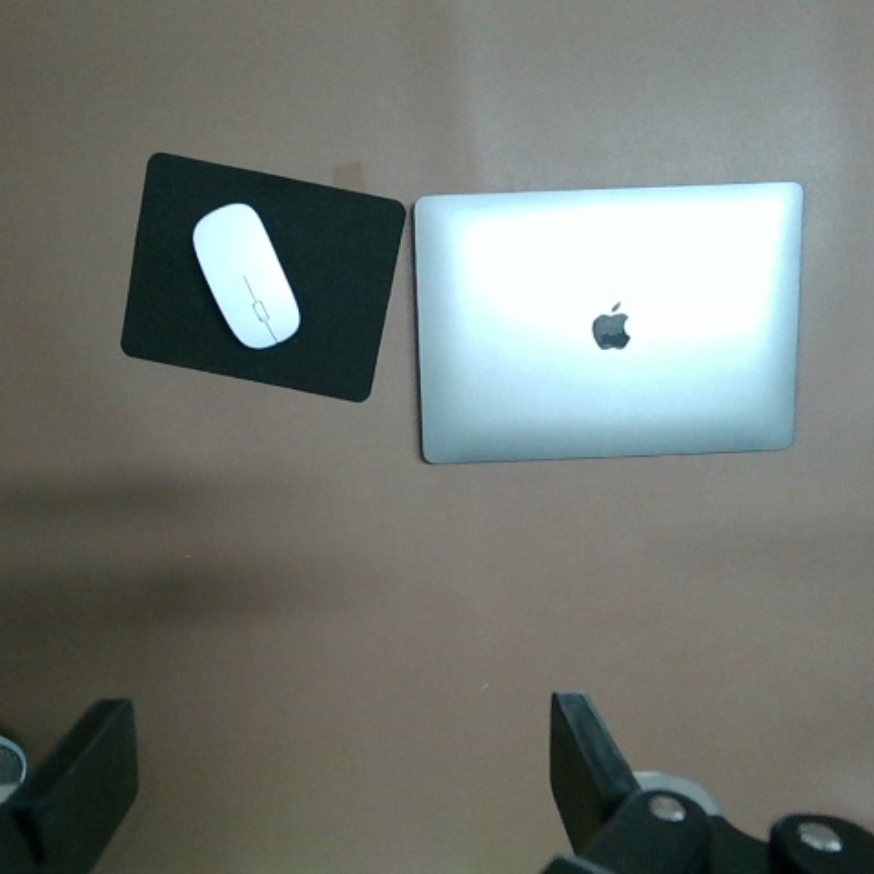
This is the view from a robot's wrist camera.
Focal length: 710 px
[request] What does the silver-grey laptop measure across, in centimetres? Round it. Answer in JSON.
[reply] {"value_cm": 21}
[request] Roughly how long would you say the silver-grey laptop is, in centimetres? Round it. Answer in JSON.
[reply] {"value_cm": 30}
